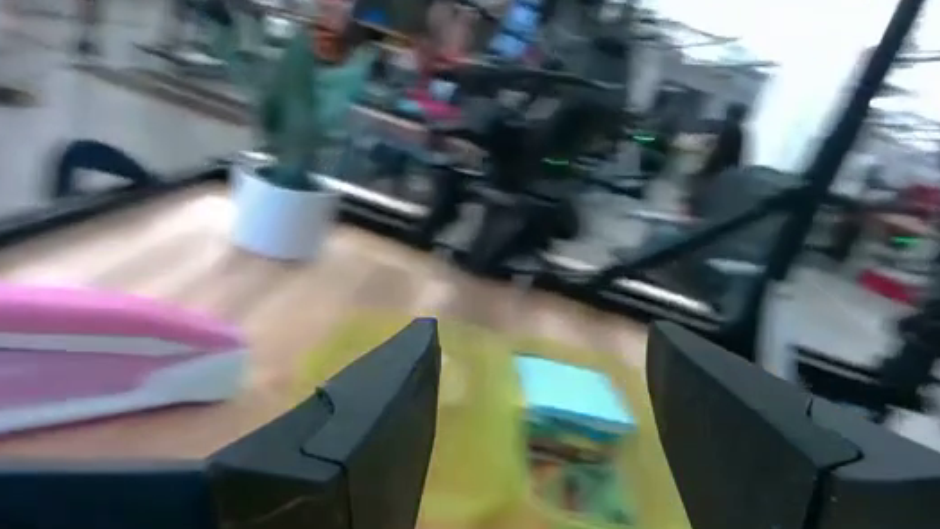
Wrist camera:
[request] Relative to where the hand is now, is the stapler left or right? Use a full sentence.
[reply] Relative to the gripper, the stapler is on the left.
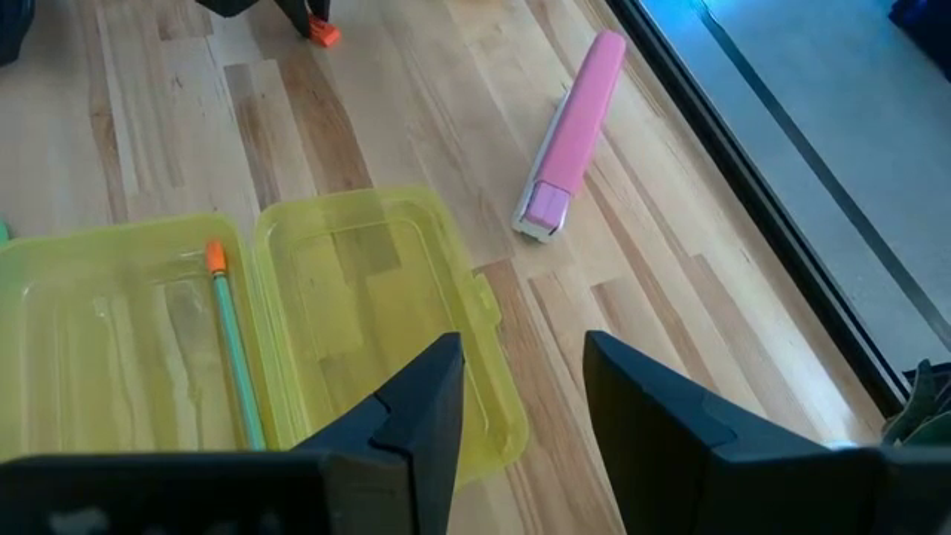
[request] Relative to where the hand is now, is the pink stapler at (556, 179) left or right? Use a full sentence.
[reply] Relative to the gripper, the pink stapler is on the right.
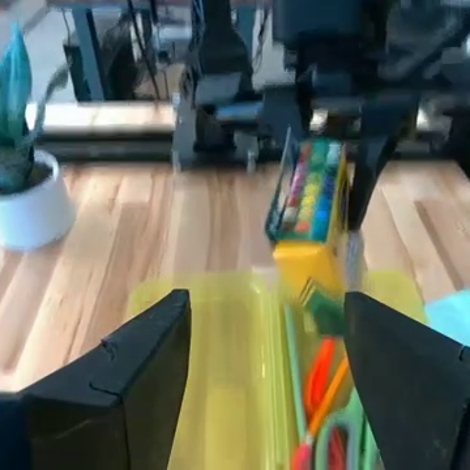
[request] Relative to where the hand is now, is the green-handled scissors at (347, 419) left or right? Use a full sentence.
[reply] Relative to the gripper, the green-handled scissors at (347, 419) are on the right.
